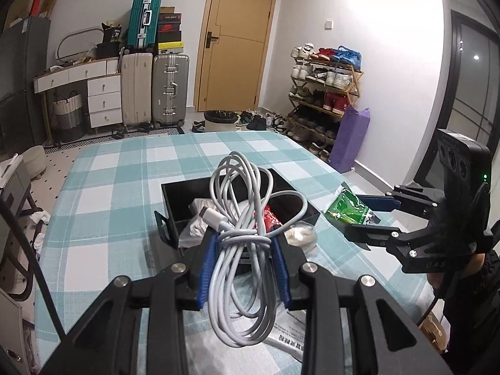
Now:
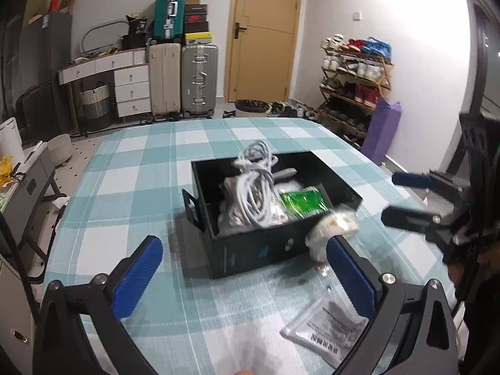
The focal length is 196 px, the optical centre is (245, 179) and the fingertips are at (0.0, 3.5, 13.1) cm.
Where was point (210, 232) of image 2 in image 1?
[180, 249]
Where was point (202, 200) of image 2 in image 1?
[172, 220]
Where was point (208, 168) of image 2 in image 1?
[176, 189]
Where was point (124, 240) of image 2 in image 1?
[104, 258]
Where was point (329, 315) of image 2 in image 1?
[293, 317]
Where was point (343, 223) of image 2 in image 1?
[300, 236]
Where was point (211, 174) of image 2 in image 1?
[180, 194]
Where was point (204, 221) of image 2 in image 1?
[175, 239]
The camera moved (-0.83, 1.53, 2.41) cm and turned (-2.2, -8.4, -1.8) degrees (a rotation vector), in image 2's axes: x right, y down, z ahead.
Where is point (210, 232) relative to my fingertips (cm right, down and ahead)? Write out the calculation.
Match in image 1: (180, 249)
Lens distortion: small
With the camera's turn undone = (180, 249) rotated by (2.2, 8.4, 1.8) degrees = (209, 237)
Shift in y = 237 − 232 = 5 px, too small to triangulate
Depth ≈ 14.7 cm
Right of the camera = (x − centre x) × depth ÷ focal length = (210 − 245) × 14.7 ÷ 196 = -2.6 cm
Down from the camera = (y − centre y) × depth ÷ focal length = (232 − 179) × 14.7 ÷ 196 = 4.0 cm
Offset = (right, down, depth) − fingertips = (-2.6, 4.0, 14.7) − (0.0, 3.5, 13.1) = (-2.6, 0.5, 1.6) cm
Would closing now pinch that exact spot? maybe
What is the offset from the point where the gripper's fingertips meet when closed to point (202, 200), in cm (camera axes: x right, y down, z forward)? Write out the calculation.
Match in image 1: (172, 220)
Lens distortion: too large to triangulate
Depth ≈ 17.6 cm
Right of the camera = (x − centre x) × depth ÷ focal length = (202 − 245) × 17.6 ÷ 196 = -3.9 cm
Down from the camera = (y − centre y) × depth ÷ focal length = (200 − 179) × 17.6 ÷ 196 = 1.9 cm
Offset = (right, down, depth) − fingertips = (-3.9, 1.9, 17.6) − (0.0, 3.5, 13.1) = (-3.9, -1.6, 4.5) cm
Would closing now pinch that exact spot? no
